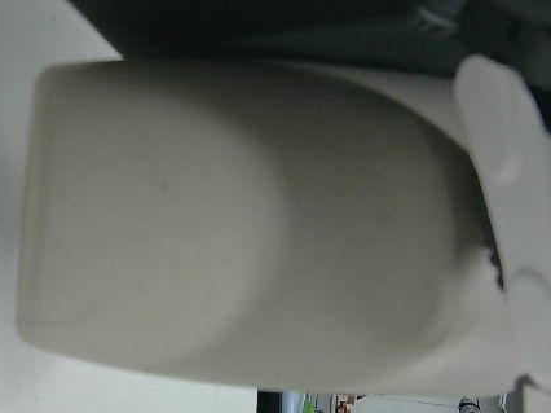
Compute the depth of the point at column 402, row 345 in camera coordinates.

9.6 cm

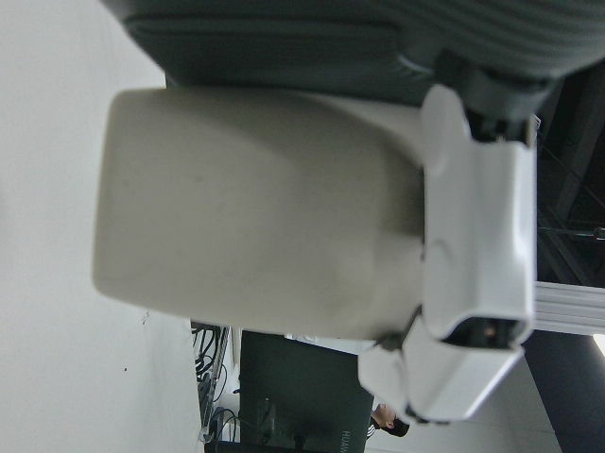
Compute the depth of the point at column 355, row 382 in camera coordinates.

98.0 cm

